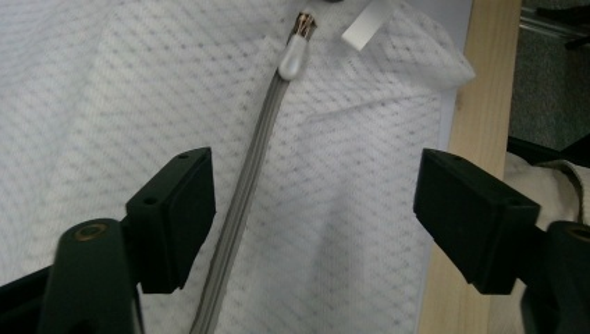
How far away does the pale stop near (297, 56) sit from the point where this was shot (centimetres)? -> 15.9 cm.
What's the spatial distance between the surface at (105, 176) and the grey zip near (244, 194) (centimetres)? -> 6.6 cm.
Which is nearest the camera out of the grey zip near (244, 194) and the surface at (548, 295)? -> The surface at (548, 295).
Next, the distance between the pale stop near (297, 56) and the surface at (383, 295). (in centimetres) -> 12.6 cm.
